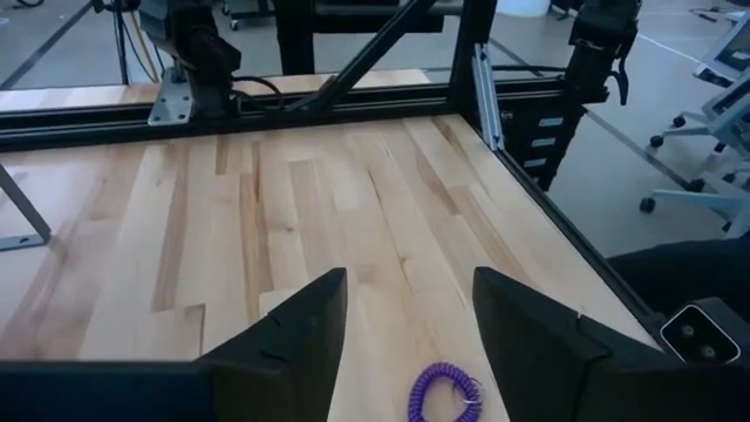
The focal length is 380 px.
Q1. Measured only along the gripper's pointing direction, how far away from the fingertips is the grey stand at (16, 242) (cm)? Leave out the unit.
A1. 23

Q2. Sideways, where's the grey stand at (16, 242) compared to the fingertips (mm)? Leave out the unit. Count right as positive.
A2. -351

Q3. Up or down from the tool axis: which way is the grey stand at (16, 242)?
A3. down

